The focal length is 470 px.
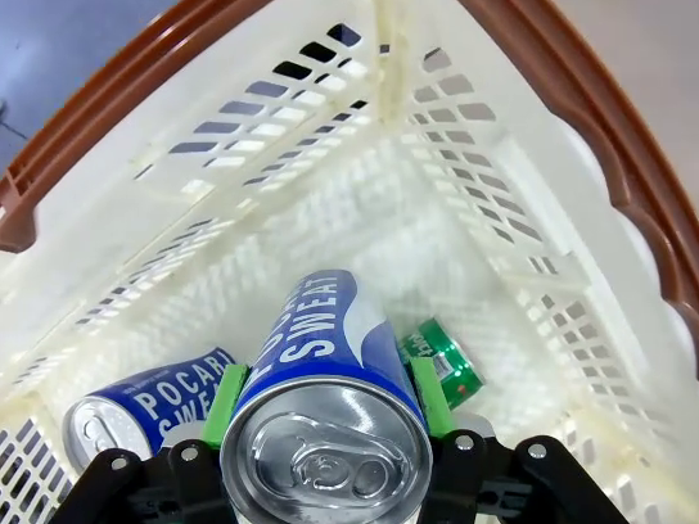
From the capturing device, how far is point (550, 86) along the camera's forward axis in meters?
0.091

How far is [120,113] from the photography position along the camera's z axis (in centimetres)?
10.4

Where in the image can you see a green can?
(441, 360)

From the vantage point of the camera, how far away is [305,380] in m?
0.107

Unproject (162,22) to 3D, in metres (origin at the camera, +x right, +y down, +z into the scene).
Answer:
(-0.044, -0.058, 0.096)

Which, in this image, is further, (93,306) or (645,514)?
(93,306)

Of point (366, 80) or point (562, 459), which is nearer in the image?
point (562, 459)

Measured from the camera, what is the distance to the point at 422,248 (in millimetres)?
292

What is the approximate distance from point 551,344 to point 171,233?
8.88 inches

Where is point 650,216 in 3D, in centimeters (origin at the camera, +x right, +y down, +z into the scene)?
(6.7, -1.0, 8.9)

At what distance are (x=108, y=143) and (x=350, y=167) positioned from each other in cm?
19.5

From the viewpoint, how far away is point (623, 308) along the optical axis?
131 mm

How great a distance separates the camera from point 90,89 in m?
0.099

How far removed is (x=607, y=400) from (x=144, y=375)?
0.241 m

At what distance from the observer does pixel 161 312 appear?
30.7 cm

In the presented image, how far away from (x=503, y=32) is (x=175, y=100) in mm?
87

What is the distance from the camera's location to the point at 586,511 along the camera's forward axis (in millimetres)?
77

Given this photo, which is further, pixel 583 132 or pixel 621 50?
pixel 621 50

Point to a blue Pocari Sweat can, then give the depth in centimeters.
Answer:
[321,393], 10.9 centimeters

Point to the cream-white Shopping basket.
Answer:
(524, 266)
